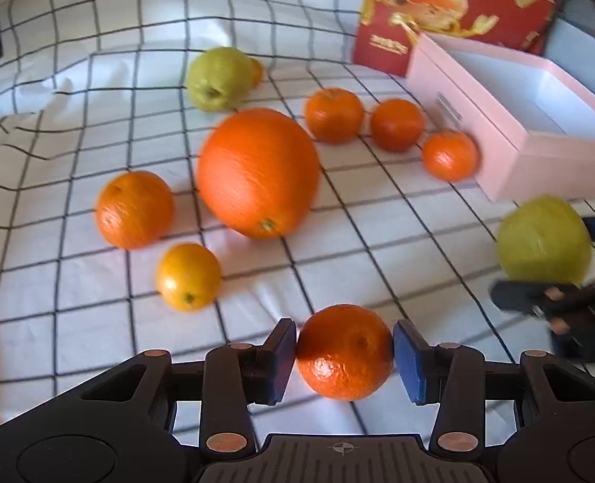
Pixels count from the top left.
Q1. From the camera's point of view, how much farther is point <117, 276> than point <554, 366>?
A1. 13.5 centimetres

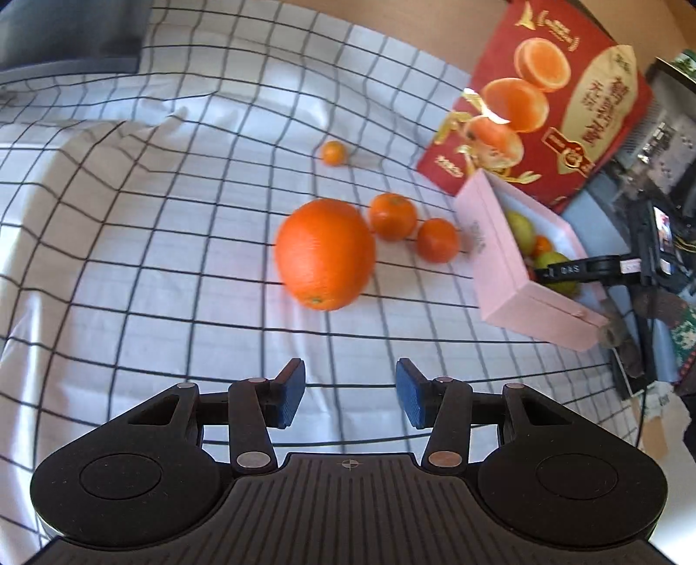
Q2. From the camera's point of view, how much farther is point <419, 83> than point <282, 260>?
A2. 17.3 centimetres

